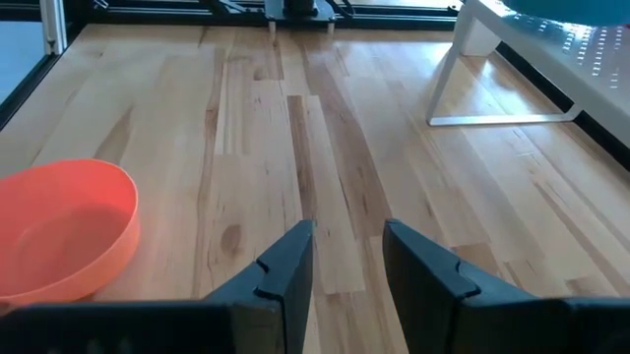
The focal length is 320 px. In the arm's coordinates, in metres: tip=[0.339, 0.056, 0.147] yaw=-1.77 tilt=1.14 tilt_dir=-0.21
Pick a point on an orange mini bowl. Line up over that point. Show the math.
Orange mini bowl: pixel (69, 200)
Where the gripper would land: below the picture
Error right in the picture ≈ -0.224 m
Error up in the picture ≈ 0.113 m
Picture right, in the arm's axes = (cos(yaw), sin(yaw)) = (cos(-1.77), sin(-1.77)) = (-0.198, -0.980)
Picture up, in the arm's axes = (-sin(yaw), cos(yaw)) = (0.980, -0.198)
Move = error right · picture right + error up · picture up = -0.224 · (-0.198, -0.980) + 0.113 · (0.980, -0.198) = (0.155, 0.197) m
Goal = tip + move = (0.339, 0.056) + (0.155, 0.197) = (0.494, 0.253) m
Distance to move = √(0.155² + 0.197²) = 0.251 m
Lined up before the move (within 0.02 m)? 0.251 ≥ 0.02, so no
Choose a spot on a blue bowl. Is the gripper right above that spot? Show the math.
Blue bowl: pixel (598, 18)
Where the gripper would land: below the picture
Error right in the picture ≈ 0.184 m
Error up in the picture ≈ 0.176 m
Picture right, in the arm's axes = (cos(yaw), sin(yaw)) = (cos(-1.77), sin(-1.77)) = (-0.198, -0.980)
Picture up, in the arm's axes = (-sin(yaw), cos(yaw)) = (0.980, -0.198)
Move = error right · picture right + error up · picture up = 0.184 · (-0.198, -0.980) + 0.176 · (0.980, -0.198) = (0.136, -0.215) m
Goal = tip + move = (0.339, 0.056) + (0.136, -0.215) = (0.475, -0.159) m
Distance to move = √(0.136² + (-0.215)²) = 0.254 m
Lined up (within 0.02 m)? 0.254 ≥ 0.02, so no
